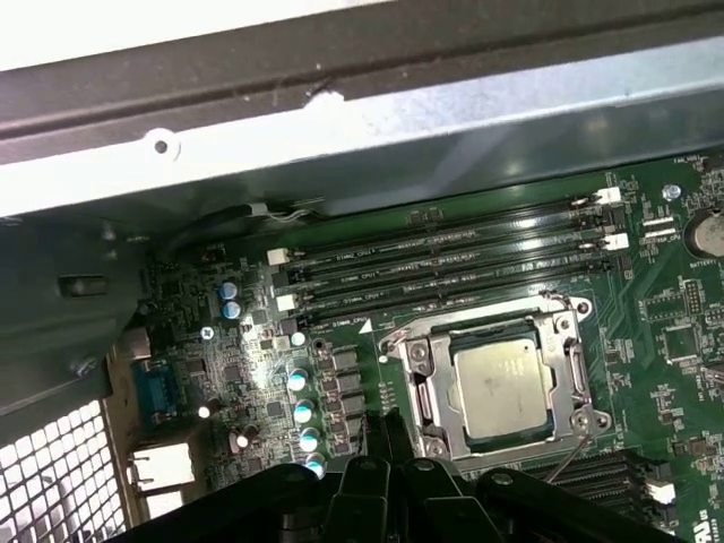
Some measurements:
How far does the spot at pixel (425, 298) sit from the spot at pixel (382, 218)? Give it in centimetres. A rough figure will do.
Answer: 4 centimetres
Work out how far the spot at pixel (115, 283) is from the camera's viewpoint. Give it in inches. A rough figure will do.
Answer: 6 inches
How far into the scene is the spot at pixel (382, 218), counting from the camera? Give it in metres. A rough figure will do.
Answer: 0.21 metres
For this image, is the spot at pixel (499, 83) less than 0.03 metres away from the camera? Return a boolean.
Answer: false
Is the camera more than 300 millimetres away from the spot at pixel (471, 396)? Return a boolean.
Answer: false
